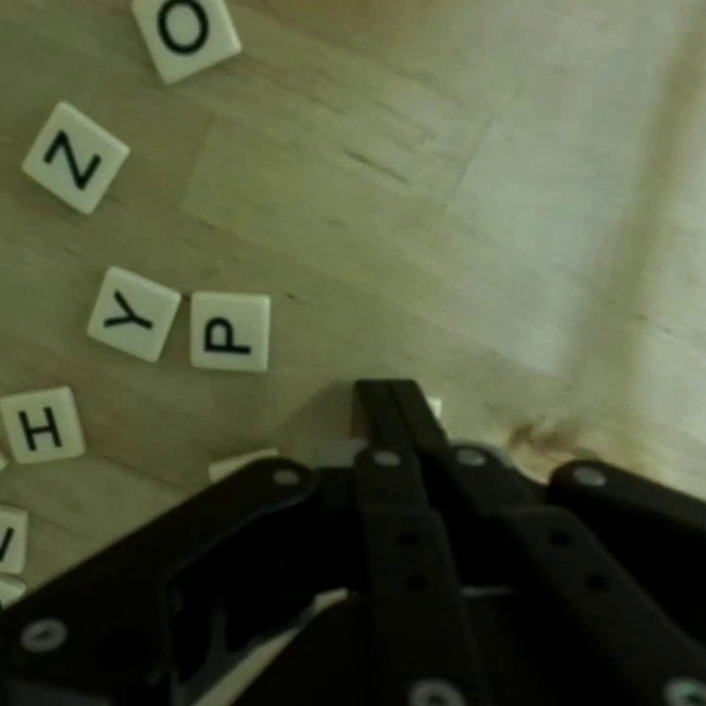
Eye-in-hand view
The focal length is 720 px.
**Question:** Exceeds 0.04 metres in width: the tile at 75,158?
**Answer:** No

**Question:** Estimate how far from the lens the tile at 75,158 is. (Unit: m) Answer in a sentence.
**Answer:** That's 0.164 metres.

